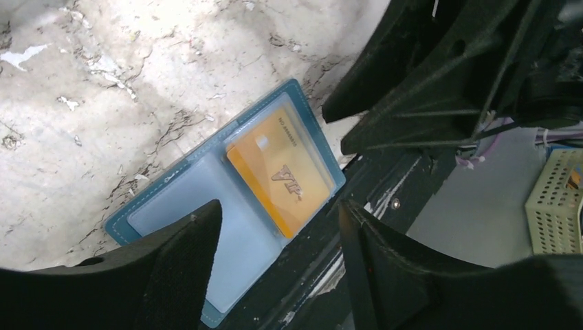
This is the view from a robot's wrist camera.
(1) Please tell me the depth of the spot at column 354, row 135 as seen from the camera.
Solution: About 17.7 cm
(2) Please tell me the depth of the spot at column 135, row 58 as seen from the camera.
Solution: About 16.4 cm
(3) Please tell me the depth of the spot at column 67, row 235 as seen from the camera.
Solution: About 15.3 cm
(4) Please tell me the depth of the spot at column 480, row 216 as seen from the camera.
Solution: About 46.9 cm
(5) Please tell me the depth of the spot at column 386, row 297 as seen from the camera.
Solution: About 7.7 cm
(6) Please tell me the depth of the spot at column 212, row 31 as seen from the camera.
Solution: About 18.8 cm
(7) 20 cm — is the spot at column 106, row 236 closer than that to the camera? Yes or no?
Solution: Yes
